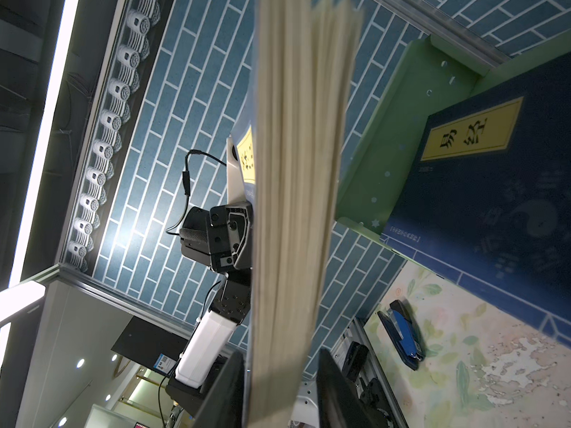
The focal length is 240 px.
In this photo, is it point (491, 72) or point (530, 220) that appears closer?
point (530, 220)

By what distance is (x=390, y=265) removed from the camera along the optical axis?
2.428 ft

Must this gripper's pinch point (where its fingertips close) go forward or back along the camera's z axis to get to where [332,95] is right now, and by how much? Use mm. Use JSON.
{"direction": "back", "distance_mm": 28}

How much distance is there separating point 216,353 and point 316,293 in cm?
38.7

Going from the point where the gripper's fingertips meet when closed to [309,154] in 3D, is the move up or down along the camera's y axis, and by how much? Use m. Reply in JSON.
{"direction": "up", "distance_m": 0.069}

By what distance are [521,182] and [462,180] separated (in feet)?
0.143

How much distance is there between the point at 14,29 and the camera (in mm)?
1605

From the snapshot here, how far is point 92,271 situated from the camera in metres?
0.743

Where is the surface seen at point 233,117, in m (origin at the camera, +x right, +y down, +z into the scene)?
(-0.138, -0.238, 0.647)

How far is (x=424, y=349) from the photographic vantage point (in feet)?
1.648

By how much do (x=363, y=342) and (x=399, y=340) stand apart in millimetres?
173

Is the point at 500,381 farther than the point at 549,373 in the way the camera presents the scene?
Yes

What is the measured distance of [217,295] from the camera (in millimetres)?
341

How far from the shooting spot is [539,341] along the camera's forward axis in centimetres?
34.7

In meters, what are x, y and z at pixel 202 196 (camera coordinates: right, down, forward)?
(-0.240, -0.044, 0.688)

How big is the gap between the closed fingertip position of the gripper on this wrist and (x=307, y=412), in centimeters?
45.1

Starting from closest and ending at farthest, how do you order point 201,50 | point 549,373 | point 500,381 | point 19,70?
point 549,373 < point 500,381 < point 201,50 < point 19,70

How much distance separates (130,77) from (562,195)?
0.800m

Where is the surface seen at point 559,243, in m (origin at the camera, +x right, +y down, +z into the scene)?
(0.126, 0.012, 0.116)

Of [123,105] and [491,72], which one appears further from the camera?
[123,105]

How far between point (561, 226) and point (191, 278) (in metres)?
0.782

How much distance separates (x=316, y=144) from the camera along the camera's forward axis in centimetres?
6.6

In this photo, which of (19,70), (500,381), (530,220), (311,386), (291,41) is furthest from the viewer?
(19,70)

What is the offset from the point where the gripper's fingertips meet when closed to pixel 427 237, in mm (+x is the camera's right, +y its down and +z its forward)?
(119, -36, 107)

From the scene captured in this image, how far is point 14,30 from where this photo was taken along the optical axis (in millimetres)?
1608

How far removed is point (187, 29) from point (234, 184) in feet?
1.825

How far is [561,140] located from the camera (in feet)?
0.428
